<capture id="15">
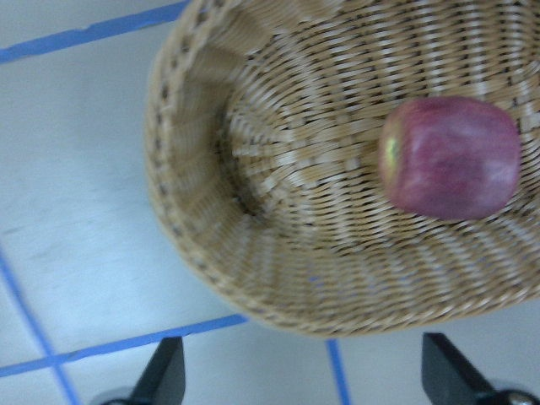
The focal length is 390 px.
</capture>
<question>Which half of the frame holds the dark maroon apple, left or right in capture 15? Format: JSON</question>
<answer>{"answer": "right"}</answer>
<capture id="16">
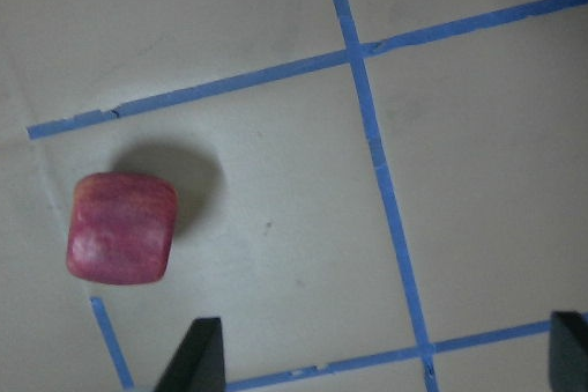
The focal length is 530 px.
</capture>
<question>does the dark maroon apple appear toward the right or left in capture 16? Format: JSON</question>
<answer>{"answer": "left"}</answer>
